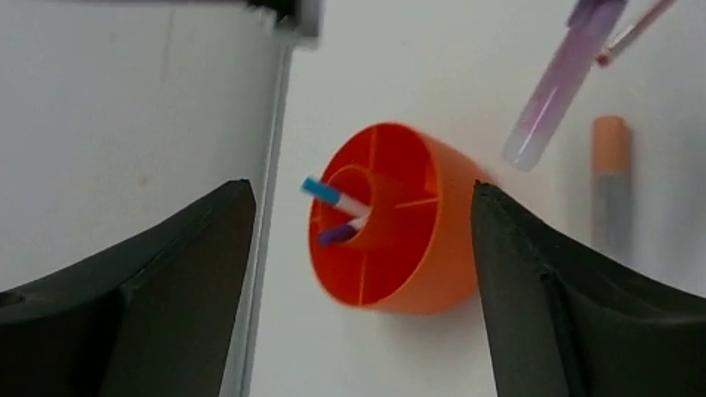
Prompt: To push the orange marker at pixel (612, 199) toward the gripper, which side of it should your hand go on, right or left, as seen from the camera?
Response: Right

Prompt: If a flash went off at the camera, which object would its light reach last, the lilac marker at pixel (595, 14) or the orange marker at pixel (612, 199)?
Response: The orange marker

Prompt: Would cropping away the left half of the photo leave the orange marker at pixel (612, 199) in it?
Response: Yes

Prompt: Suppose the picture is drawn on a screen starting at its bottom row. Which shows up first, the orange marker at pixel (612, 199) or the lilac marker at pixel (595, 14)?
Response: The orange marker

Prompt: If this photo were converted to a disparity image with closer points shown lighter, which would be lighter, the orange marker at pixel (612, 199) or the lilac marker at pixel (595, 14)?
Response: The lilac marker

